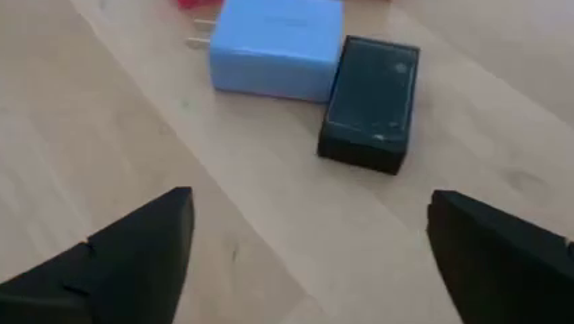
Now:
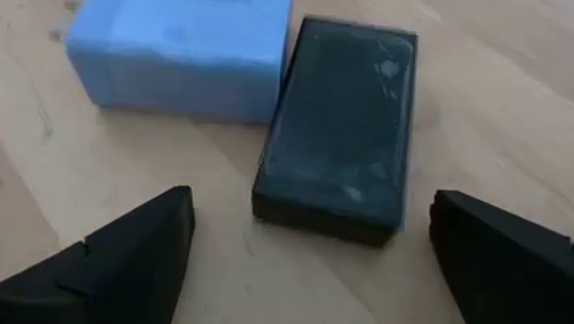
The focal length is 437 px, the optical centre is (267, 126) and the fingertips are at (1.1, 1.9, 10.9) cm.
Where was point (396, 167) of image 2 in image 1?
[404, 122]
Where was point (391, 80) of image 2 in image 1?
[402, 75]
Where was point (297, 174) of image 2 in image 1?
[346, 127]
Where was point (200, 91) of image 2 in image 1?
[284, 80]
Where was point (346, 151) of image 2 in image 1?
[375, 115]
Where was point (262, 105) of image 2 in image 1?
[321, 91]
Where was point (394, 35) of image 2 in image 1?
[405, 49]
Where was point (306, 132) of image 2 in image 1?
[350, 104]
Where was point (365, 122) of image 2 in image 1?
[386, 99]
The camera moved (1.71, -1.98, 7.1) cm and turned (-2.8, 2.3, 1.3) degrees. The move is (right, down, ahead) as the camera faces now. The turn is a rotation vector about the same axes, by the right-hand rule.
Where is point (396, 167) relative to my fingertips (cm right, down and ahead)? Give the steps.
Same point in image 1: (404, 122)
Lens distortion: small
With the camera's turn undone = (404, 122) rotated by (2.8, -2.3, -1.3) degrees = (385, 98)
Parallax in y = 98 − 167 = -69 px
Pixels from centre = 98 − 126 = -28 px
Depth = (focal length × move down − pixels from centre × move ahead) / parallax = (437 × (-1.98) − (-28) × 7.1) / (-69) = (-865.26 − (-198.8)) / (-69) = -666.46 / (-69) = 9.7 cm
Right of the camera = (x − centre x) × depth / focal length = (396 − 267) × 9.7 / 437 = 2.9 cm
Down from the camera = (y − centre y) × depth / focal length = (167 − 126) × 9.7 / 437 = 0.9 cm
From the fingertips = (right, down, depth) − fingertips = (2.9, 0.9, 9.7) − (1.1, 1.9, 10.9) = (1.8, -1.0, -1.2) cm
Between the fingers? maybe
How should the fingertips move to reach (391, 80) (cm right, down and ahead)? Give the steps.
Same point in image 1: (402, 75)
Lens distortion: small
With the camera's turn undone = (402, 75) rotated by (2.8, -2.3, -1.3) degrees = (382, 51)
Parallax in y = 51 − 80 = -29 px
Pixels from centre = 51 − 126 = -75 px
Depth = (focal length × move down − pixels from centre × move ahead) / parallax = (437 × (-1.98) − (-75) × 7.1) / (-29) = (-865.26 − (-532.5)) / (-29) = -332.76 / (-29) = 11.5 cm
Right of the camera = (x − centre x) × depth / focal length = (391 − 267) × 11.5 / 437 = 3.3 cm
Down from the camera = (y − centre y) × depth / focal length = (80 − 126) × 11.5 / 437 = -1.2 cm
From the fingertips = (right, down, depth) − fingertips = (3.3, -1.2, 11.5) − (1.1, 1.9, 10.9) = (2.2, -3.1, 0.6) cm
Between the fingers? no
